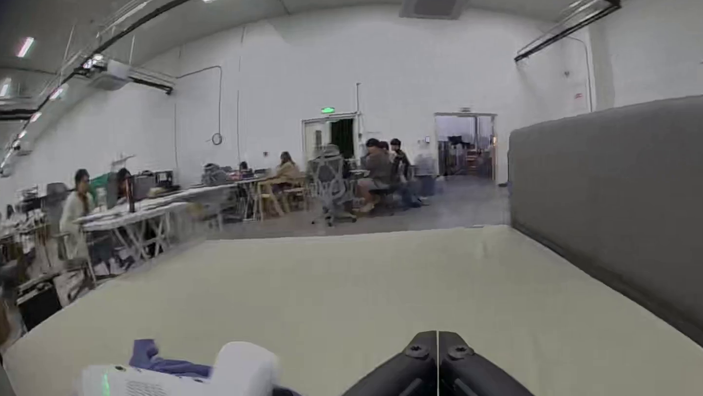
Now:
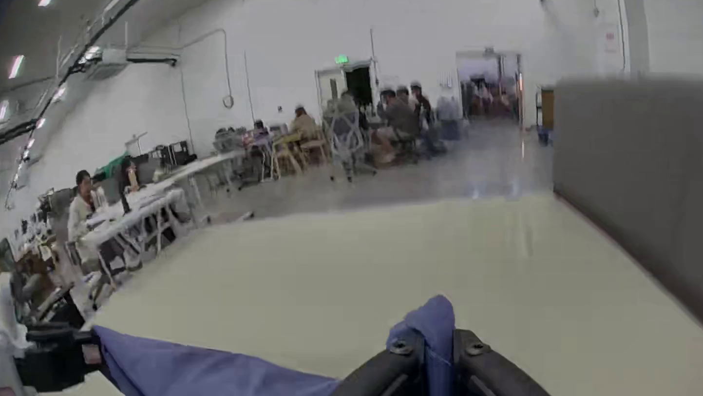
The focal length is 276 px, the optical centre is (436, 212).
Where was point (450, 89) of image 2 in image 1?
[428, 146]
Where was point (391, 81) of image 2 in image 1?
[373, 135]
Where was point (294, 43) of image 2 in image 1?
[285, 91]
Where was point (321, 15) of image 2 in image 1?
[313, 67]
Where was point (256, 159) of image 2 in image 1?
[240, 199]
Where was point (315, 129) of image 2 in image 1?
[299, 176]
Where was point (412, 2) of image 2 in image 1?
[397, 62]
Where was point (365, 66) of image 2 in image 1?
[350, 118]
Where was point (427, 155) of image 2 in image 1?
[404, 208]
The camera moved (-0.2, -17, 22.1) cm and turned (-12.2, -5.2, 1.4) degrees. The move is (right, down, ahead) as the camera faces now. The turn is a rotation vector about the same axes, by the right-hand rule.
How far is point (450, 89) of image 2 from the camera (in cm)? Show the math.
In image 1: (428, 146)
Lens distortion: too large to triangulate
Depth by eye ~ 643.3 cm
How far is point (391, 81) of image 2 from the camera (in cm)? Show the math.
In image 1: (373, 135)
Lens distortion: too large to triangulate
Depth by eye ~ 621.5 cm
